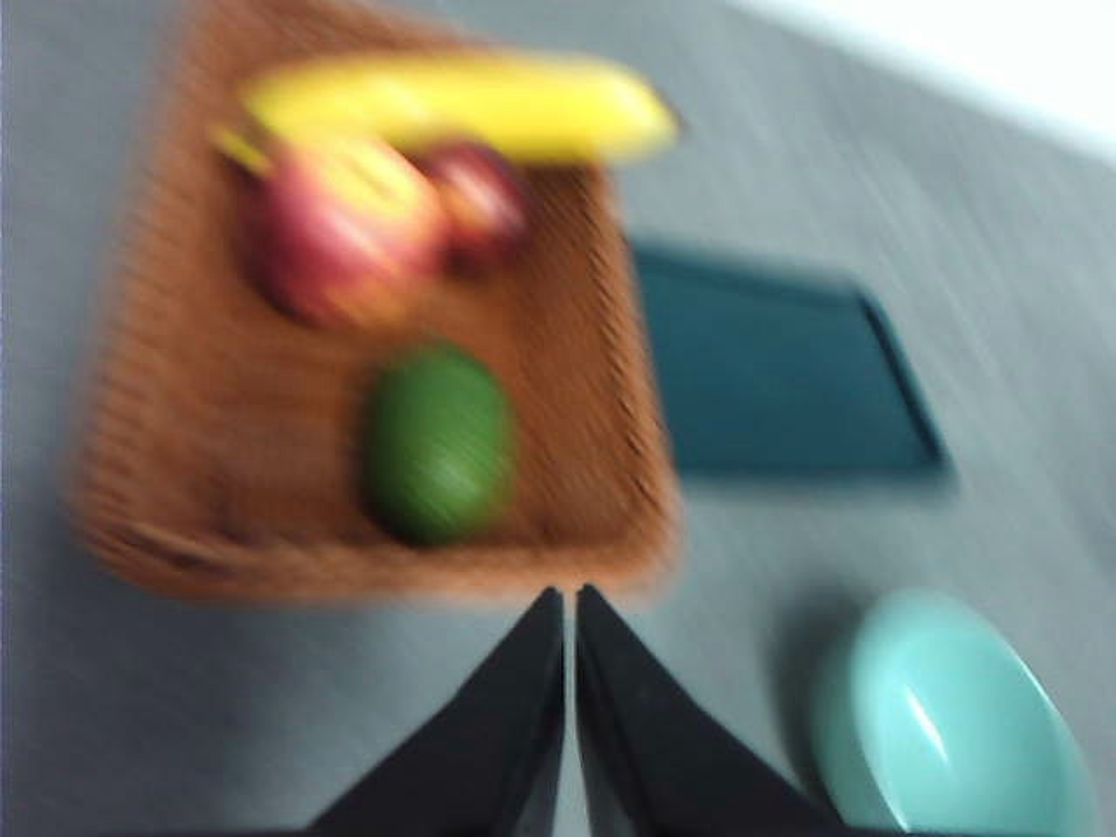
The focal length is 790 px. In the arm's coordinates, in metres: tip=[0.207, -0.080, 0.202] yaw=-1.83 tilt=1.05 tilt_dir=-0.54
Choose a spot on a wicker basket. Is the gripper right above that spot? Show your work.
Wicker basket: at (215, 489)
Where the gripper would land: (339, 813)
Gap right in the picture ~ -0.064 m
Gap up in the picture ~ 0.099 m
Picture right, in the arm's axes = (cos(yaw), sin(yaw)) = (cos(-1.83), sin(-1.83)) = (-0.256, -0.967)
Picture up, in the arm's axes = (-sin(yaw), cos(yaw)) = (0.967, -0.256)
Move = gap right * picture right + gap up * picture up = -0.064 * (-0.256, -0.967) + 0.099 * (0.967, -0.256) = (0.112, 0.037) m
Goal = tip + move = (0.207, -0.080) + (0.112, 0.037) = (0.319, -0.043) m
Distance to move = sqrt(0.112**2 + 0.037**2) = 0.118 m
Lined up (within 0.02 m)? 0.118 >= 0.02, so no
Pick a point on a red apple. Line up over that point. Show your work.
Red apple: at (351, 217)
Where the gripper would land: (339, 813)
Gap right in the picture ~ -0.042 m
Gap up in the picture ~ 0.181 m
Picture right, in the arm's axes = (cos(yaw), sin(yaw)) = (cos(-1.83), sin(-1.83)) = (-0.256, -0.967)
Picture up, in the arm's axes = (-sin(yaw), cos(yaw)) = (0.967, -0.256)
Move = gap right * picture right + gap up * picture up = -0.042 * (-0.256, -0.967) + 0.181 * (0.967, -0.256) = (0.186, -0.006) m
Goal = tip + move = (0.207, -0.080) + (0.186, -0.006) = (0.393, -0.086) m
Distance to move = sqrt(0.186**2 + (-0.006)**2) = 0.186 m
Lined up before moving (within 0.02 m)? 0.186 >= 0.02, so no
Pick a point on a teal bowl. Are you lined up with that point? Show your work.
Teal bowl: at (935, 733)
Where the gripper would land: (339, 813)
Gap right in the picture ~ 0.269 m
Gap up in the picture ~ 0.050 m
Picture right, in the arm's axes = (cos(yaw), sin(yaw)) = (cos(-1.83), sin(-1.83)) = (-0.256, -0.967)
Picture up, in the arm's axes = (-sin(yaw), cos(yaw)) = (0.967, -0.256)
Move = gap right * picture right + gap up * picture up = 0.269 * (-0.256, -0.967) + 0.050 * (0.967, -0.256) = (-0.021, -0.273) m
Goal = tip + move = (0.207, -0.080) + (-0.021, -0.273) = (0.186, -0.353) m
Distance to move = sqrt((-0.021)**2 + (-0.273)**2) = 0.274 m
Lined up (within 0.02 m)? 0.274 >= 0.02, so no
